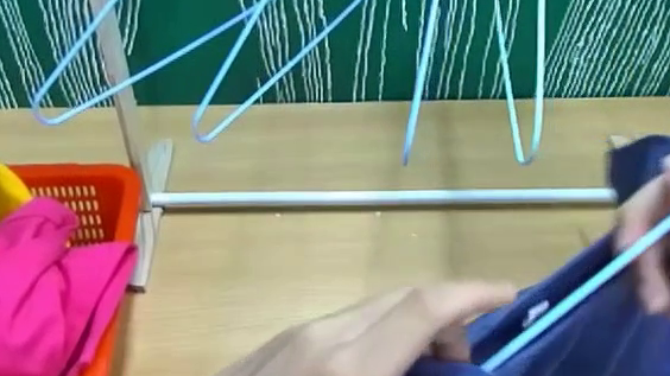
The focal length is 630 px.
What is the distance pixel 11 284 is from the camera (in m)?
0.434

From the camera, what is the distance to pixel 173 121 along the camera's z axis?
80.1cm

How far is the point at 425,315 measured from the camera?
0.238 meters

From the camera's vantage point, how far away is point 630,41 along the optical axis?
33.29 inches

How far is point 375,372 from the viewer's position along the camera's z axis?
226 millimetres

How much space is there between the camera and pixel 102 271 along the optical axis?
50.1 cm

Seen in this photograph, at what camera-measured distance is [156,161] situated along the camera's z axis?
758 millimetres
